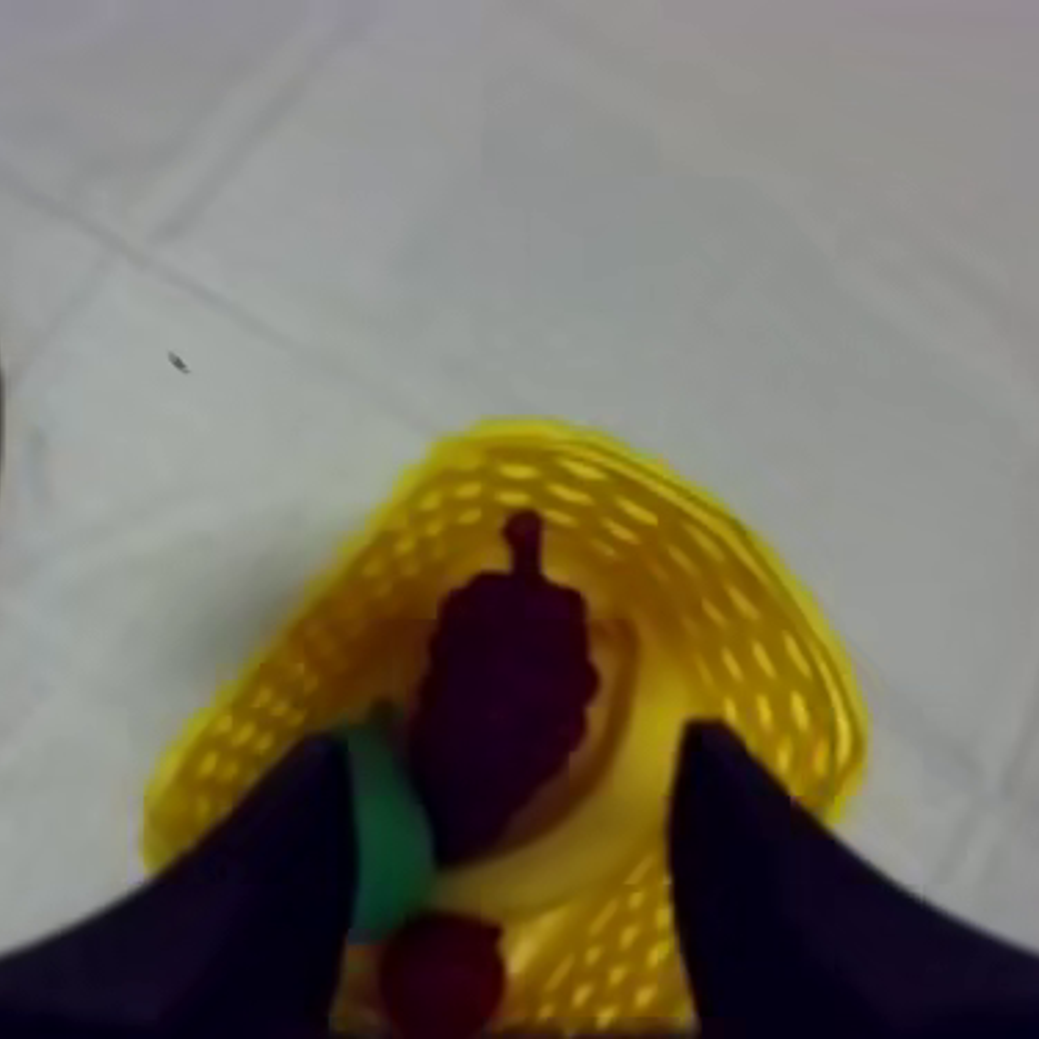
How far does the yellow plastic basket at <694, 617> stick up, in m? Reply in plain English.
In this pose, the height of the yellow plastic basket at <694, 617> is 0.101 meters.
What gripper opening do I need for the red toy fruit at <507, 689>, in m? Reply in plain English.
The red toy fruit at <507, 689> has a width of 0.056 meters.
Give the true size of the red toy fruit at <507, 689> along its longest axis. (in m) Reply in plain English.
Along its longest axis, the red toy fruit at <507, 689> measures 0.109 meters.
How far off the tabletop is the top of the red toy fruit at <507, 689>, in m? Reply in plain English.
The top of the red toy fruit at <507, 689> is 0.048 meters above the tabletop.
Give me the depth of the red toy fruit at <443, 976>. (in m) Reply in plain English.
Relative to the camera, the red toy fruit at <443, 976> sits at a depth of 0.347 meters.
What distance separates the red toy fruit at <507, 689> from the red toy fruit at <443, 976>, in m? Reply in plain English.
In the real scene, the red toy fruit at <507, 689> and the red toy fruit at <443, 976> are separated by 0.104 meters, point to point.
